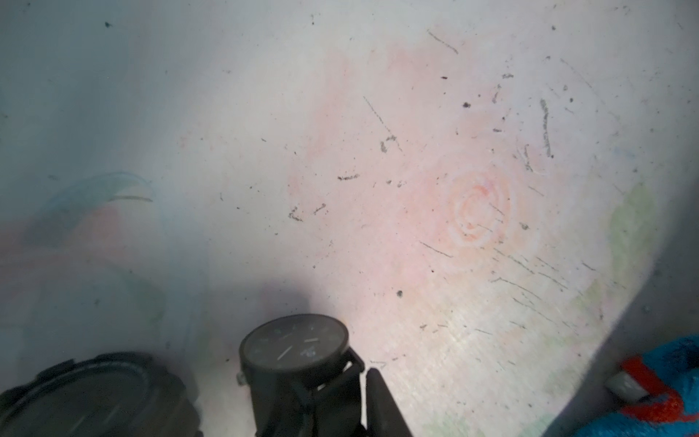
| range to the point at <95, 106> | 10.5 cm |
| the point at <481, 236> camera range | 12.6 cm |
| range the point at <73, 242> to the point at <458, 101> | 18.7 cm |
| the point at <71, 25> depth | 10.4 cm |
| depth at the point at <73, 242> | 10.5 cm |
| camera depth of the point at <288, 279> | 11.6 cm |
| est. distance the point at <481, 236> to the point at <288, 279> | 10.0 cm |
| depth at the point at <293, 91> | 11.4 cm |
